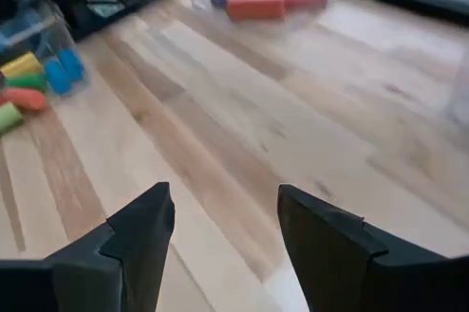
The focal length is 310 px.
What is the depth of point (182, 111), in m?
0.41
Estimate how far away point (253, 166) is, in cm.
32.7
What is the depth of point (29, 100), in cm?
46.6
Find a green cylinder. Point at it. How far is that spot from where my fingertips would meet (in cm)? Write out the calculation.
Where the fingertips would meet: pixel (228, 196), depth ≈ 10.9 cm
Green cylinder: pixel (32, 81), depth ≈ 49.4 cm
Ahead = object depth - fingertip depth = 49.4 - 10.9 = 38.5 cm
Right of the fingertips ≈ -27.9 cm
Down from the fingertips ≈ -12.0 cm
Straight-line distance = √(ahead² + right² + down²) = √(38.5² + (-27.9)² + (-12.0)²) = 49.0 cm
